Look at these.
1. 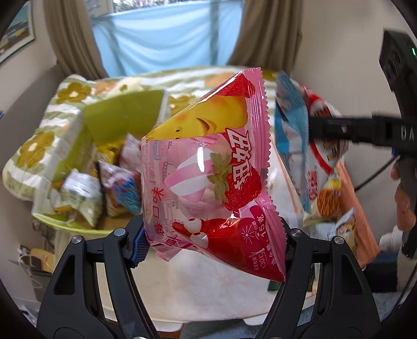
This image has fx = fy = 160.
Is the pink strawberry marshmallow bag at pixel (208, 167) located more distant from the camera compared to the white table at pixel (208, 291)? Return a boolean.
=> False
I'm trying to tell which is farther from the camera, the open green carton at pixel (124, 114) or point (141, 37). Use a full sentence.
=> Looking at the open green carton at pixel (124, 114) and point (141, 37), the one further back is point (141, 37).
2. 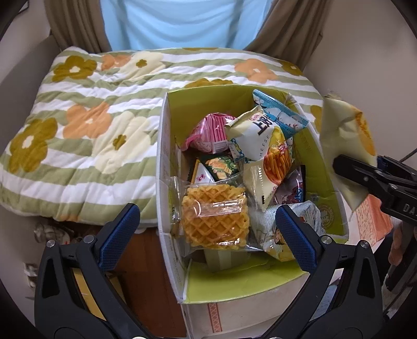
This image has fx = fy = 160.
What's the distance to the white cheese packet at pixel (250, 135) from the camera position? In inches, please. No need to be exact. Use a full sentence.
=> The distance from the camera to the white cheese packet at pixel (250, 135) is 8 inches.
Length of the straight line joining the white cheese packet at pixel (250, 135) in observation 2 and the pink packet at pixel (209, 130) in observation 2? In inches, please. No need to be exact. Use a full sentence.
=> The distance separating the white cheese packet at pixel (250, 135) in observation 2 and the pink packet at pixel (209, 130) in observation 2 is roughly 3 inches.
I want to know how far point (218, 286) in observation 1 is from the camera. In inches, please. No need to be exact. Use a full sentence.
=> Point (218, 286) in observation 1 lies at roughly 9 inches from the camera.
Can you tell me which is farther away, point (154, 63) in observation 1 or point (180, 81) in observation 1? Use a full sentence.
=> Out of point (154, 63) in observation 1 and point (180, 81) in observation 1, the one further from the camera is point (154, 63) in observation 1.
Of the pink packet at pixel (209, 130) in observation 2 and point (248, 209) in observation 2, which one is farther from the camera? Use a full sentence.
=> Measured from the camera, the farther of point (248, 209) in observation 2 and the pink packet at pixel (209, 130) in observation 2 is the pink packet at pixel (209, 130) in observation 2.
